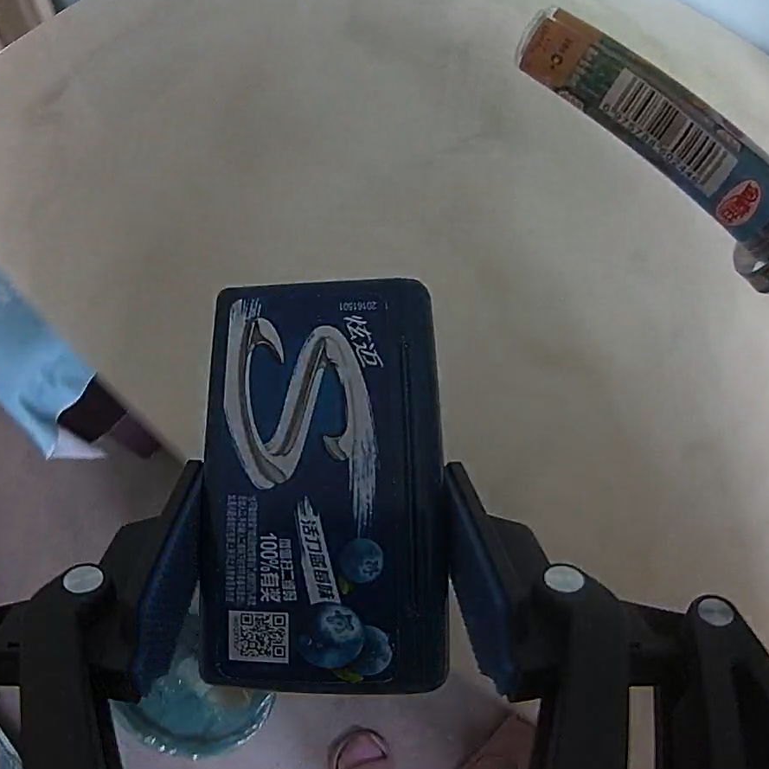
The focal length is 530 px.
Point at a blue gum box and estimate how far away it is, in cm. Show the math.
Pixel: (323, 479)
Edge pixels: (203, 486), (442, 486)
Size in pixels = 442 - 203 = 239 px
Real size ≈ 4.7 cm
Distance from the camera = focal length × real size / size in pixels = 530 × 4.7 / 239 = 10.4 cm
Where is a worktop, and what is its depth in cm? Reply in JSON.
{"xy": [582, 419], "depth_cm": 21.0}
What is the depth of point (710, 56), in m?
0.37
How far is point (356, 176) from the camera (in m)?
0.27
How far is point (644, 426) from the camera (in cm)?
20.6
